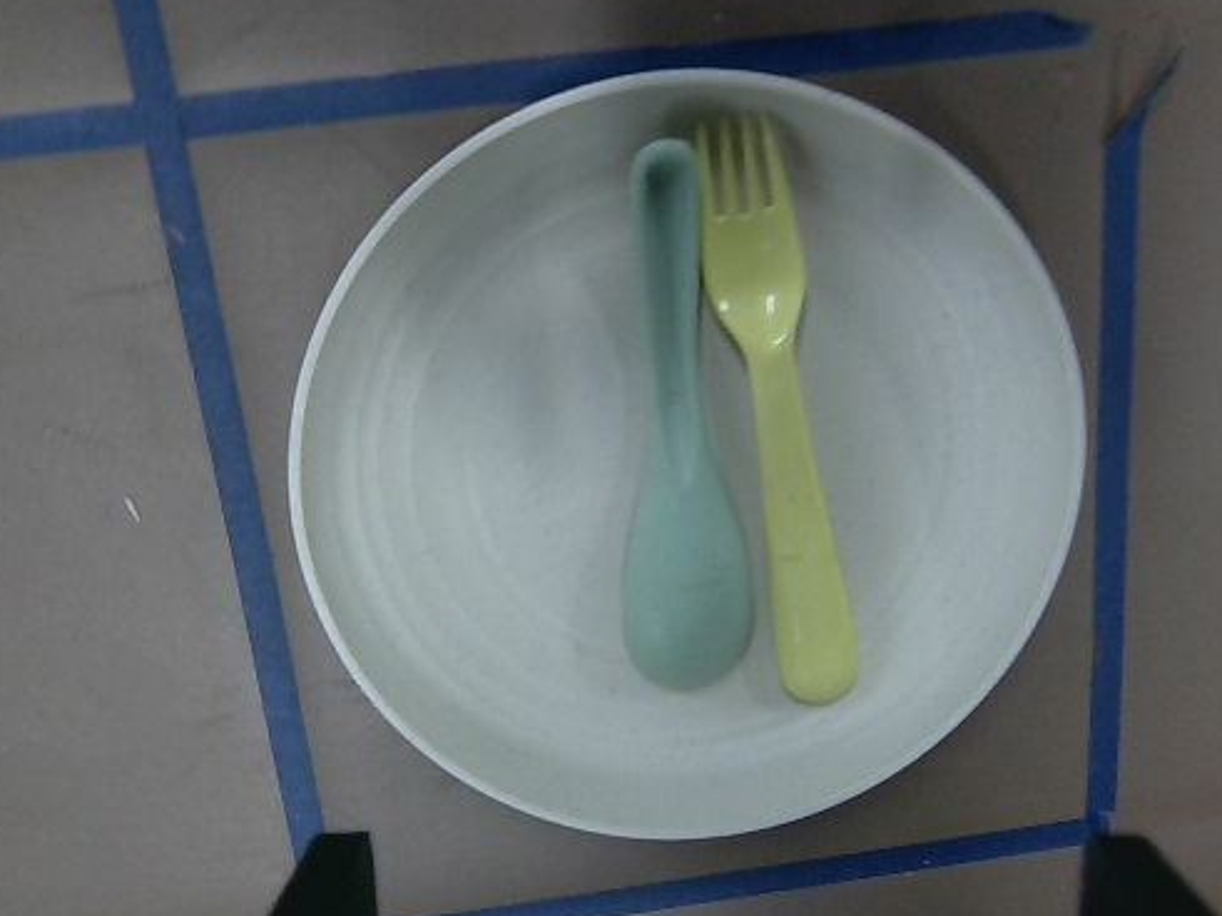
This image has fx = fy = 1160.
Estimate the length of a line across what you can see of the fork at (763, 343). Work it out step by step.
Actual size ≈ 16.1 cm
Edges: (732, 119), (815, 703)
Size in the image = √((815 − 732)² + (703 − 119)²) = 590 px
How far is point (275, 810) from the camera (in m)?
0.343
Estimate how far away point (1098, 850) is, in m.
0.131
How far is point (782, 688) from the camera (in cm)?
34.6
